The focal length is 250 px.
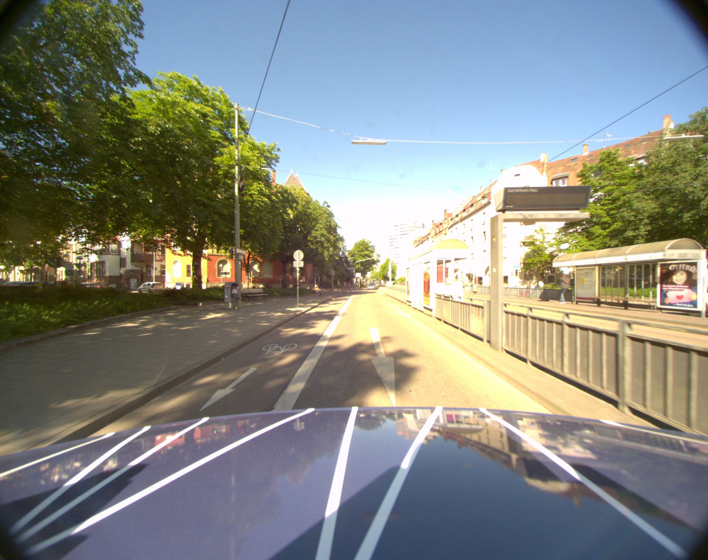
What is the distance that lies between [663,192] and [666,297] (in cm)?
1531

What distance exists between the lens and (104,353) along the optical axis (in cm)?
522

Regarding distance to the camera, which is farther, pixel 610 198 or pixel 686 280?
pixel 610 198

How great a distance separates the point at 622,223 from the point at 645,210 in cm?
531

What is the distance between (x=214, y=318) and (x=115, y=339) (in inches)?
150

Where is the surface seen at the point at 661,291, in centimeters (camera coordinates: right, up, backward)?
(1244, -37, -1010)

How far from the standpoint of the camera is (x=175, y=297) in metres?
14.7

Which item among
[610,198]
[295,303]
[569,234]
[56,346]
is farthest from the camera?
[569,234]

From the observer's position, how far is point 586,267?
12.2 m

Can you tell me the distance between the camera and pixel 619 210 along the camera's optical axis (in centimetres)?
2241

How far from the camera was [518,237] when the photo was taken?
40621 millimetres

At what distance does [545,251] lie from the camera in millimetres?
35411

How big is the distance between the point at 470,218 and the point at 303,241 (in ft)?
133

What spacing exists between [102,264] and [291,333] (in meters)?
58.2

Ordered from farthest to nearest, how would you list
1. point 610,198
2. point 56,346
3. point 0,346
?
point 610,198, point 56,346, point 0,346

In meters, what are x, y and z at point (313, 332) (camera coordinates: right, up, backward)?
(-1.35, -1.62, -8.09)

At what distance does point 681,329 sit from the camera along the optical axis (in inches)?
319

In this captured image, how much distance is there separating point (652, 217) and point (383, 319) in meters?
22.7

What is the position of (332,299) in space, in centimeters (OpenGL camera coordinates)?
(-225, -157, -2394)

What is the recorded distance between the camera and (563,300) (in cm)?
1478

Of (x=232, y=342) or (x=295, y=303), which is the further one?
(x=295, y=303)

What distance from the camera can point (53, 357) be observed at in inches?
191
